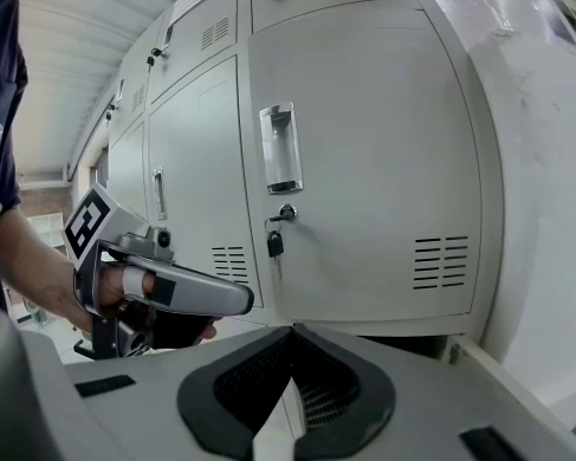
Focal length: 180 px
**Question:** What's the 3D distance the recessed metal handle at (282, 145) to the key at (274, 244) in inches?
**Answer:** Approximately 4 in.

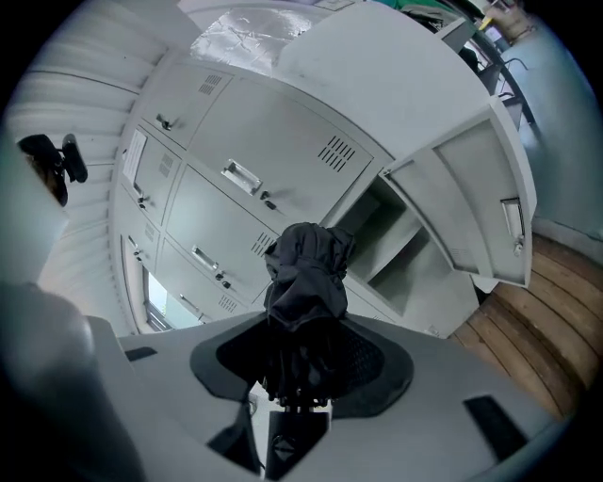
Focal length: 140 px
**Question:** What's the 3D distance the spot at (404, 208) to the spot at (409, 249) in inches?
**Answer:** Approximately 9 in.

